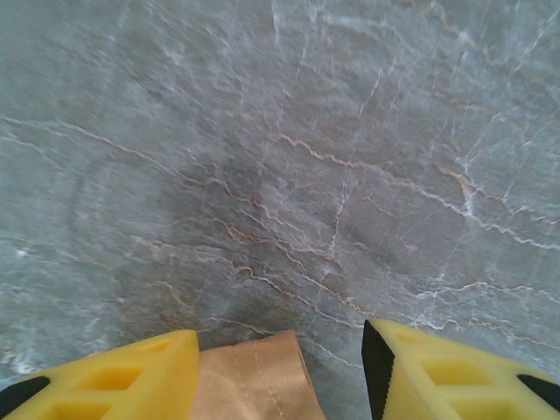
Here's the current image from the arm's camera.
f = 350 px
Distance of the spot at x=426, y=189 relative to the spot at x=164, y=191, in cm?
8.3 cm
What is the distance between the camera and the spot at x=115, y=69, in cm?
9.4 cm
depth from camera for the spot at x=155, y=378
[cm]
6.2 cm
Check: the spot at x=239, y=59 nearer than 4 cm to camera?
No
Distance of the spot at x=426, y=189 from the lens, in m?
0.113 m
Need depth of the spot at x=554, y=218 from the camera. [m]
0.122 m
